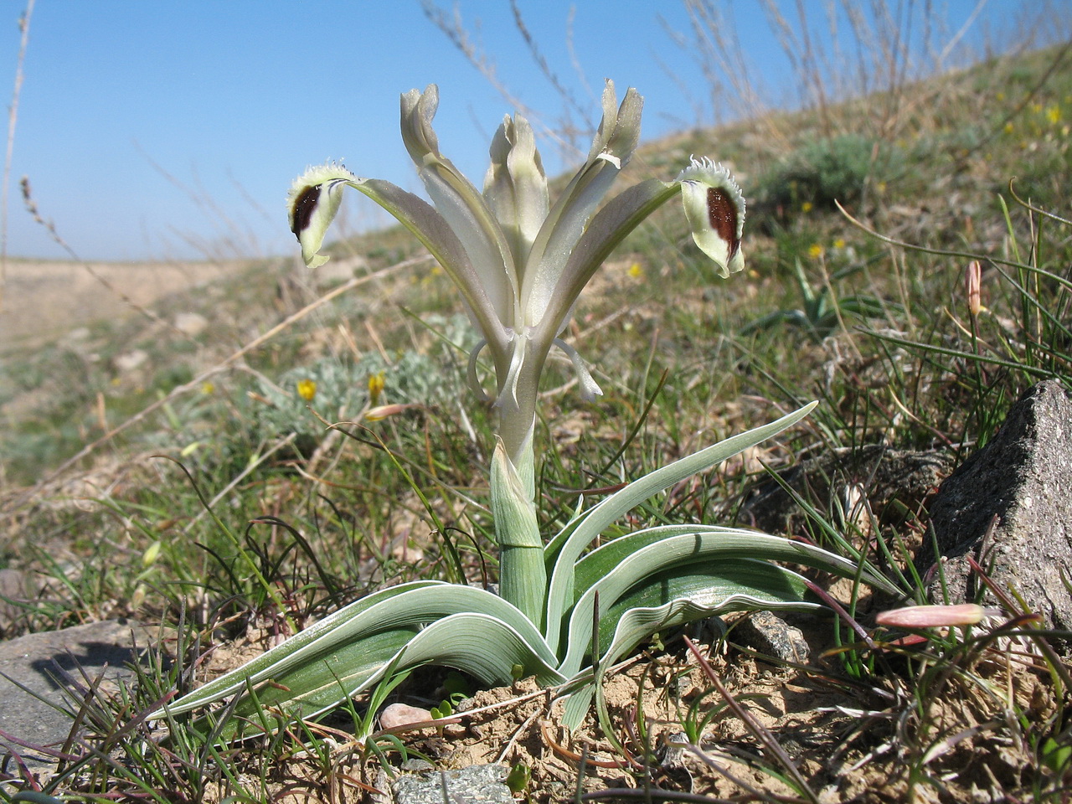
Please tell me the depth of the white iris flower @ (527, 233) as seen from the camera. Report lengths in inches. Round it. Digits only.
8
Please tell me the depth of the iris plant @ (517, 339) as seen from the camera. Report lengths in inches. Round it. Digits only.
8
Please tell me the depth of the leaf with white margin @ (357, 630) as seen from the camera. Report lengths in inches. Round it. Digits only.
7
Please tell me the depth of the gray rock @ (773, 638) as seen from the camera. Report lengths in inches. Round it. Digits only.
8
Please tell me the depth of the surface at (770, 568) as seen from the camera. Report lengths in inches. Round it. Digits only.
8
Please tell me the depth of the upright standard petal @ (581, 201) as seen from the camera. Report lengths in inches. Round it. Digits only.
8
